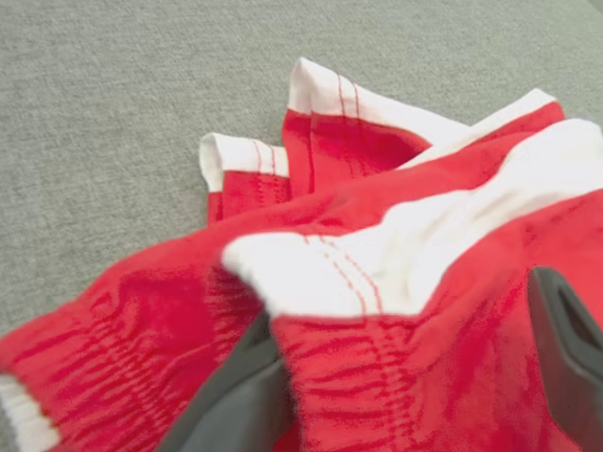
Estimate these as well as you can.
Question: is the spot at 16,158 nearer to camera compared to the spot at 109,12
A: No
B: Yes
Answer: B

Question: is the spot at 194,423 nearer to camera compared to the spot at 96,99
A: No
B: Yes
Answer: B

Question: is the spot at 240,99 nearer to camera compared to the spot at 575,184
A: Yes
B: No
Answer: B

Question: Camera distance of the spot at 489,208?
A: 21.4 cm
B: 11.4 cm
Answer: B

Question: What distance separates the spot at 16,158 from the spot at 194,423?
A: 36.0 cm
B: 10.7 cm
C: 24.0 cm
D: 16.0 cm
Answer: B

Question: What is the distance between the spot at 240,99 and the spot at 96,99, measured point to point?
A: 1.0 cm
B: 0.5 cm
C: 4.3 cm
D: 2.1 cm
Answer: C

